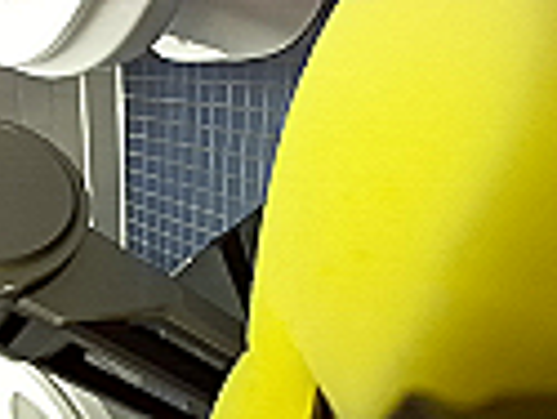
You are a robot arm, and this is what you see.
How far from the camera would you say the point at (153, 251) is? Measure in mm. Just the number.
Answer:
1203
Seen from the camera, which is farther off, the point at (167, 60) or the point at (118, 211)?
Answer:
point at (118, 211)
farther from camera: the point at (91, 122) or the point at (15, 24)?
Answer:
point at (91, 122)
In three-dimensional space, how far apart are the point at (118, 211) and the point at (91, 122)? Measure in mm. Just the number.
Answer:
278
Let me know the depth of the point at (104, 184). Measure in mm. Just the number.
Answer:
1186
camera to the point at (184, 167) distance pls
Measure in mm. Just the number.
Answer:
1045
